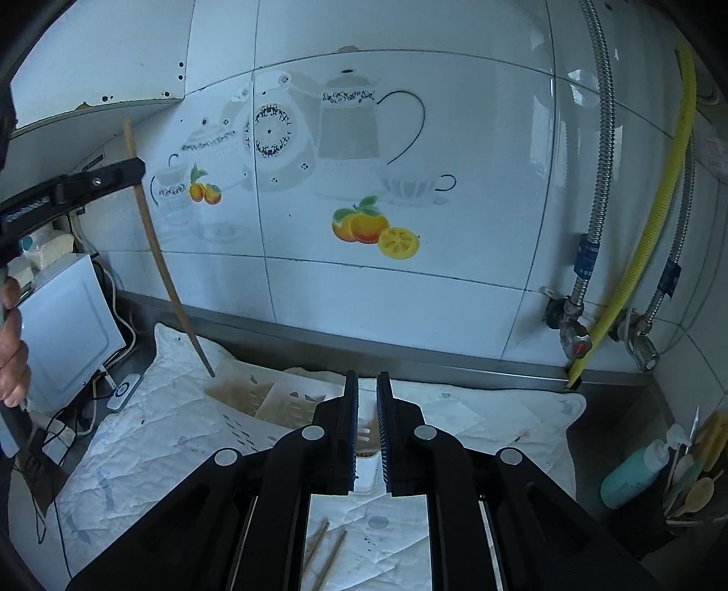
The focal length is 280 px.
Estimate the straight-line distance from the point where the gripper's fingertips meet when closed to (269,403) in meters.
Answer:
0.19

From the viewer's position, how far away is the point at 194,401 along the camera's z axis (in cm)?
39.9

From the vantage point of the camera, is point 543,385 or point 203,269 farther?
point 203,269

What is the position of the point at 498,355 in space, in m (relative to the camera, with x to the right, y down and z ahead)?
(0.183, 0.063, 0.345)

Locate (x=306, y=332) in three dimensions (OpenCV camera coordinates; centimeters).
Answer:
(-8.2, 3.4, 40.0)

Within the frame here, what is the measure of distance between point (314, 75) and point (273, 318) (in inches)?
13.17

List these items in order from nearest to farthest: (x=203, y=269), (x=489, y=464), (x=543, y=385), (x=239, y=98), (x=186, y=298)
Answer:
(x=489, y=464), (x=239, y=98), (x=543, y=385), (x=203, y=269), (x=186, y=298)

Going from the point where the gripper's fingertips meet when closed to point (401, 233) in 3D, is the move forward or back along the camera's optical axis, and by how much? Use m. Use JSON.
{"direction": "forward", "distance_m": 0.165}

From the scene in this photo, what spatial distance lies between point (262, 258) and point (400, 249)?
183mm

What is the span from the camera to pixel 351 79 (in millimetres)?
214

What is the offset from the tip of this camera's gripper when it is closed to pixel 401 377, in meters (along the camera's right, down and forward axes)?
(0.052, 0.056, 0.242)

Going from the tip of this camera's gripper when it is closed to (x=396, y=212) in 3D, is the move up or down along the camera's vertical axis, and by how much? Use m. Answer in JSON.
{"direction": "up", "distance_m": 0.139}

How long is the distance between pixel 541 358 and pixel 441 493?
1.183 ft

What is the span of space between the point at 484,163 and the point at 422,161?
6.4 centimetres

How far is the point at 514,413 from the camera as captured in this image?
0.34 metres

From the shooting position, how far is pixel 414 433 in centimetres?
7.3

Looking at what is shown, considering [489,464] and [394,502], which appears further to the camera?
[394,502]

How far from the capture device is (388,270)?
0.32 metres

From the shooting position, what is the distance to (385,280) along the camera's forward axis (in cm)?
33.0

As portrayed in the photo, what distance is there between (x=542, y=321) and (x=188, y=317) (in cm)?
55.6

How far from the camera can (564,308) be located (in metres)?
0.26

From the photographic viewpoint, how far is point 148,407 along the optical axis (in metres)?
0.37

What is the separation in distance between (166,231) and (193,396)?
28.7 centimetres

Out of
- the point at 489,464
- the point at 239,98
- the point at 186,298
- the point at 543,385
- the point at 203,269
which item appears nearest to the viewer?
the point at 489,464

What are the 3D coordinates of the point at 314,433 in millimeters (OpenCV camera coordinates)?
(-14, 36, 74)

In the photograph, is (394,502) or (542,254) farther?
(394,502)

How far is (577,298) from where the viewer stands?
0.24 m
